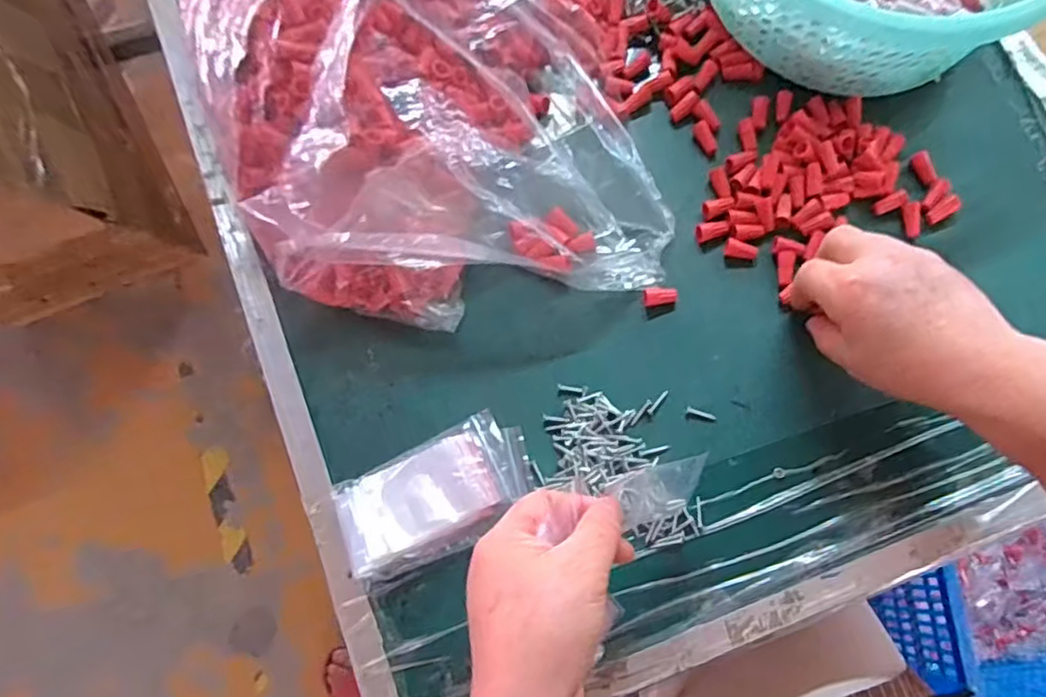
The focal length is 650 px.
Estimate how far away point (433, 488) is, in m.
0.40
